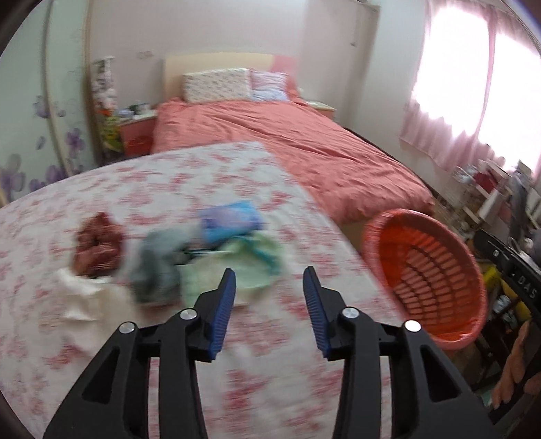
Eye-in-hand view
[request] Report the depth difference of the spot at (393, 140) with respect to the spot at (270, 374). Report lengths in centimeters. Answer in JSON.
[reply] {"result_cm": 217.2}
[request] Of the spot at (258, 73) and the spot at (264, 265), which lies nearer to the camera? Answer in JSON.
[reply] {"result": "spot at (264, 265)"}
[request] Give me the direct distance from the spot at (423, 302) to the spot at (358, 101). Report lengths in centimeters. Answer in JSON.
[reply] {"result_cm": 314.4}
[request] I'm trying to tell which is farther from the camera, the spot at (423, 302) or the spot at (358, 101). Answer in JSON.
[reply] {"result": "spot at (358, 101)"}
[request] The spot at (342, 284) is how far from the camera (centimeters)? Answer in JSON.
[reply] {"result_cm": 22.3}
